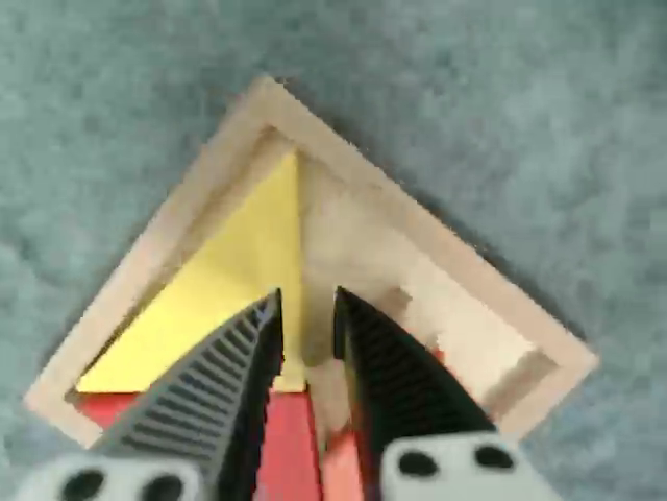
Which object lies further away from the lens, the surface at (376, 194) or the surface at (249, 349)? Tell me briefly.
The surface at (376, 194) is the more distant one.

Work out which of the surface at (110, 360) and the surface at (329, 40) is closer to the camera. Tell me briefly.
It's the surface at (329, 40).

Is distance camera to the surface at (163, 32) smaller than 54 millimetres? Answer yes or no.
No.

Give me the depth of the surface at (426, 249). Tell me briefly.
Estimated at 129 millimetres.

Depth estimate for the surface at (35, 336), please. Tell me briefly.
About 144 millimetres from the camera.

